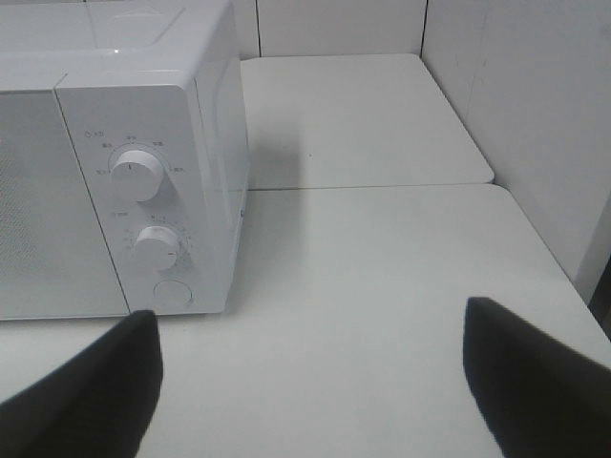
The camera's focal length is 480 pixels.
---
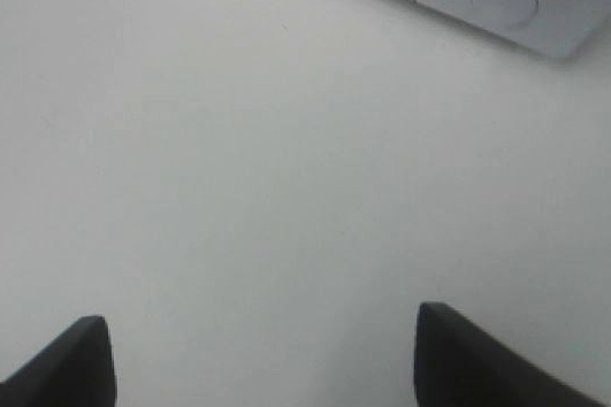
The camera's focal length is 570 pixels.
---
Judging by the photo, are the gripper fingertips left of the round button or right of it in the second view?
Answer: Left.
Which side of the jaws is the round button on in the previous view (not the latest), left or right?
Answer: Left.
